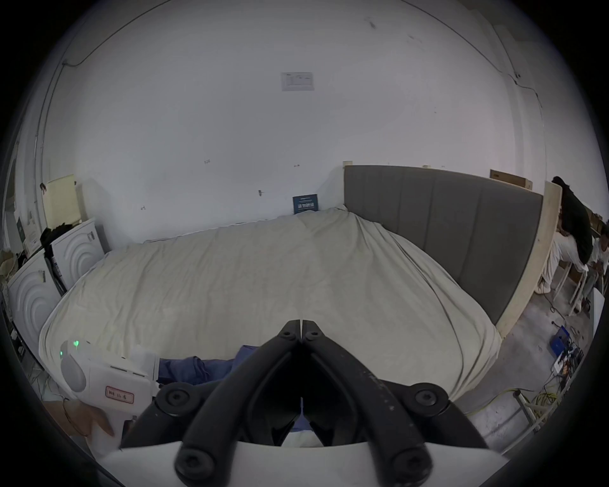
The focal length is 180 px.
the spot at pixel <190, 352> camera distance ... 11.8 in
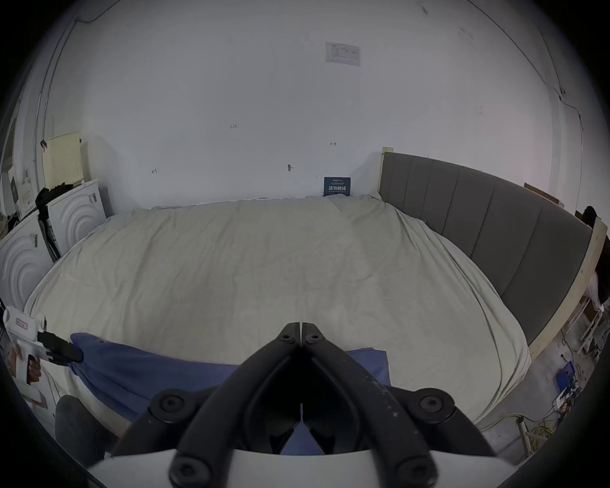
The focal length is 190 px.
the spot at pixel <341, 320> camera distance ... 13.6 in
